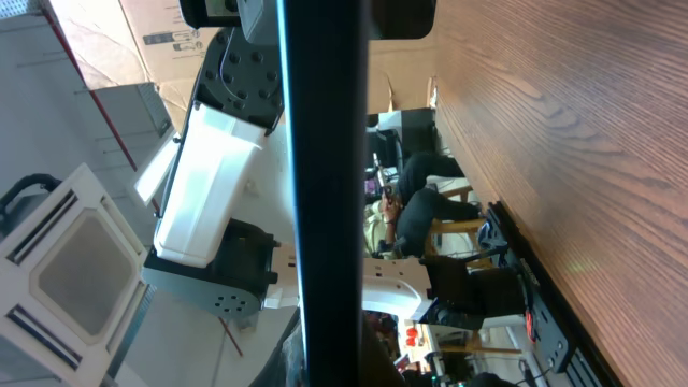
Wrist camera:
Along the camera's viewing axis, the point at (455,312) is 42.2 centimetres out.
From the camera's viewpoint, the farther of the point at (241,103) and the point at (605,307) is the point at (605,307).
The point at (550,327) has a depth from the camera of 39.8 centimetres.
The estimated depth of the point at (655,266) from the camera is 27.5 centimetres.
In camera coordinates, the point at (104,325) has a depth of 219.8 centimetres.
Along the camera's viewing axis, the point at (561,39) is 35.4 centimetres out.
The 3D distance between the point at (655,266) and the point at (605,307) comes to 8.2 centimetres.
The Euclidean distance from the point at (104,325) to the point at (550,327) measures 259.9 centimetres.
